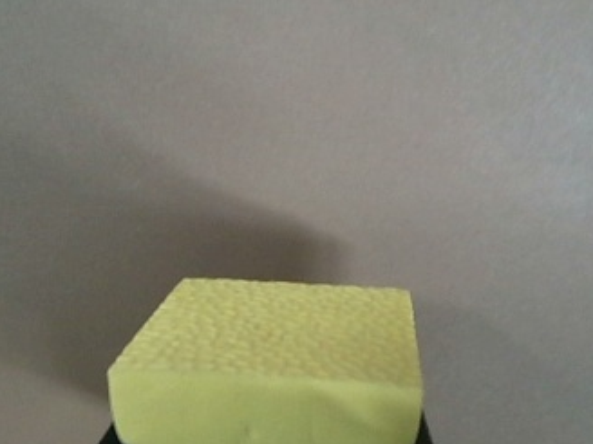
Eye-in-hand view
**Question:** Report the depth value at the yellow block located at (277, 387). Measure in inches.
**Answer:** 5.0 inches

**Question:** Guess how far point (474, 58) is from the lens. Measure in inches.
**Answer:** 7.9 inches

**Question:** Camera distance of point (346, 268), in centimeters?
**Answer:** 22.0 centimeters

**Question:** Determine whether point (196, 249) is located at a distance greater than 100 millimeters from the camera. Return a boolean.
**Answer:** True

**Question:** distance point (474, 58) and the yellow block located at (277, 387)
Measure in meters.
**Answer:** 0.121 meters

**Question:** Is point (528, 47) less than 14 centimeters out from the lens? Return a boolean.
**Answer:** False

